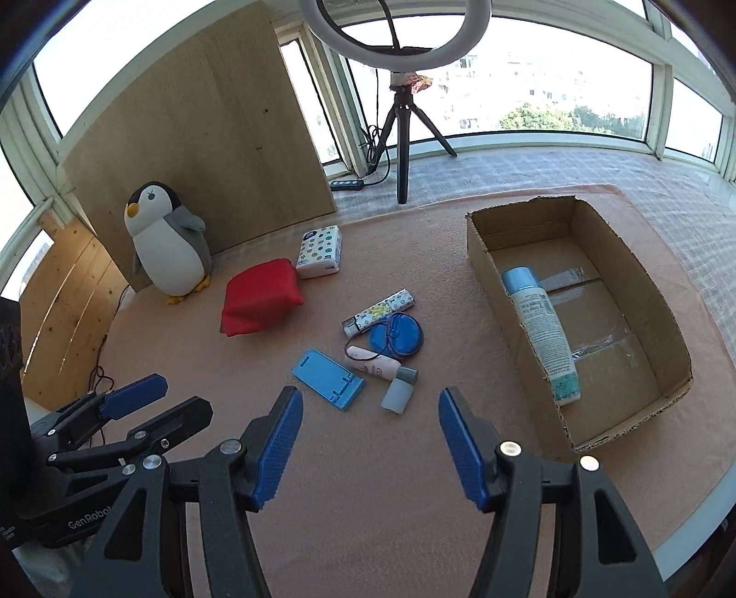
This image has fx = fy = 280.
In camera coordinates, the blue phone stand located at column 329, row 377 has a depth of 28.4 centimeters.
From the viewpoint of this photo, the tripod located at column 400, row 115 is 35.2 centimeters away.
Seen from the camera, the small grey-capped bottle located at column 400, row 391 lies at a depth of 25.0 centimeters.
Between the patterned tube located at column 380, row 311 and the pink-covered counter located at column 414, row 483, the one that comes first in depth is the pink-covered counter.
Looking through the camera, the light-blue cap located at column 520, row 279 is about 25.2 centimeters away.
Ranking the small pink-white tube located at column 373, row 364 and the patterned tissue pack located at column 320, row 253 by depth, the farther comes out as the patterned tissue pack.
